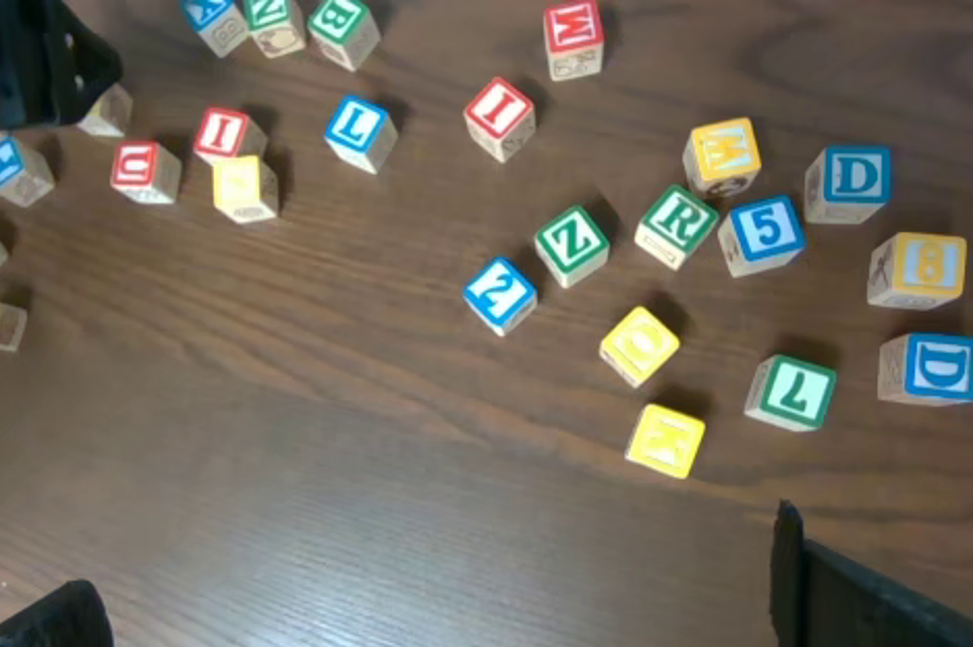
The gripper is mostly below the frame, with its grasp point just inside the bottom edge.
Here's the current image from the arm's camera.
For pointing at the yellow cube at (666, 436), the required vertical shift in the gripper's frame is down.
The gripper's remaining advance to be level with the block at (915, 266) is 0.250 meters.
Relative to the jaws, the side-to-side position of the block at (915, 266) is 0.243 meters to the right.
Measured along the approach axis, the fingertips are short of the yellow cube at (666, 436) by 0.226 meters.
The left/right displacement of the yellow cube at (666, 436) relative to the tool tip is 0.125 meters to the right.
